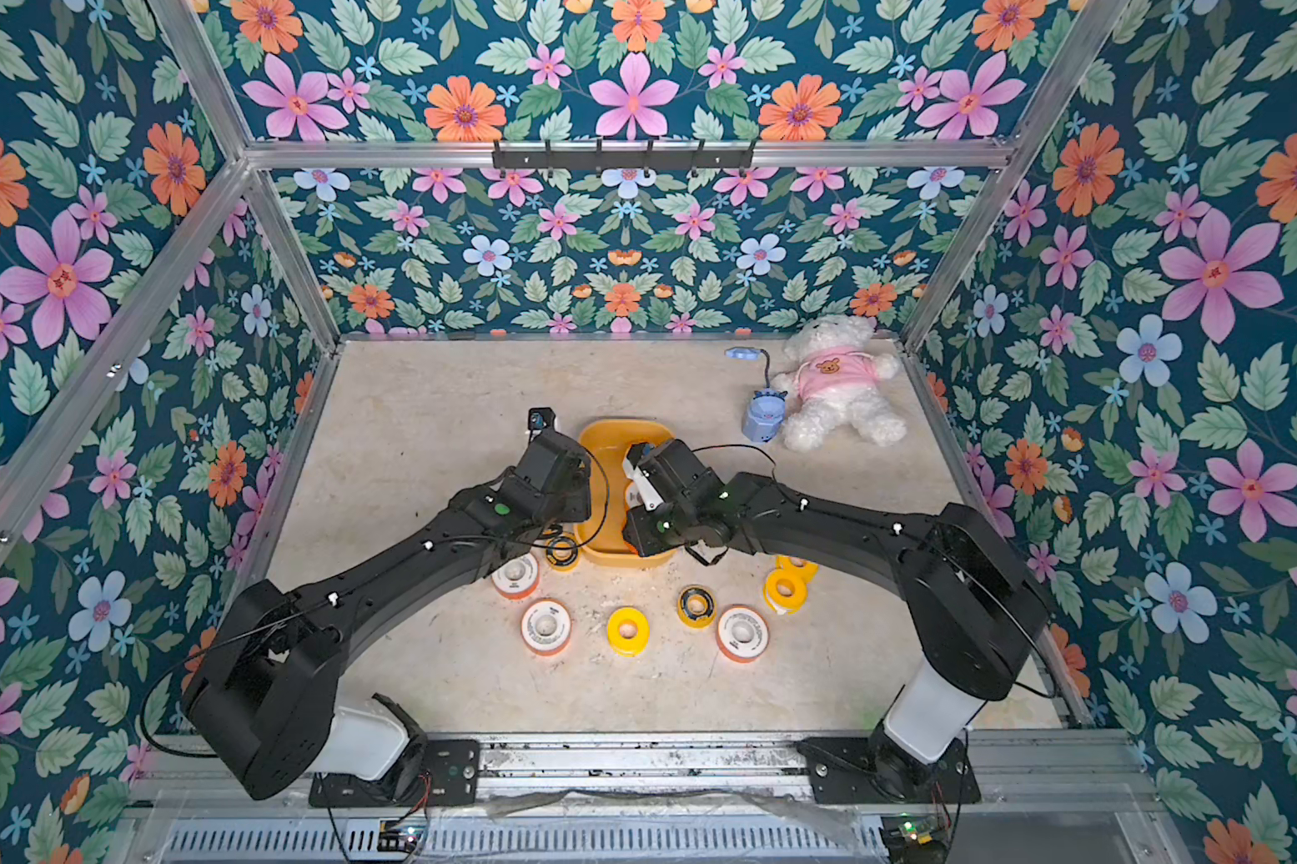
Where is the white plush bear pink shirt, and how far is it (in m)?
(834, 376), 1.051 m
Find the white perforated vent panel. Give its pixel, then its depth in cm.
(660, 842), 71.2 cm
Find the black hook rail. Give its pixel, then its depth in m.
(545, 160), 0.937 m
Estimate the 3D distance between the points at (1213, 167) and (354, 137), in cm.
108.8
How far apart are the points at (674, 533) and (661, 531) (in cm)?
2.2
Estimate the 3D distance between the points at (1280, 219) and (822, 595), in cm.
64.5
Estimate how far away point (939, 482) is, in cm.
102.6
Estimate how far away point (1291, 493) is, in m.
0.603
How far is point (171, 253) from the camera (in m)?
0.787
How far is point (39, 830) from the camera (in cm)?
62.6
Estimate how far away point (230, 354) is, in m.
0.961
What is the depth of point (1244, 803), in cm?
64.2
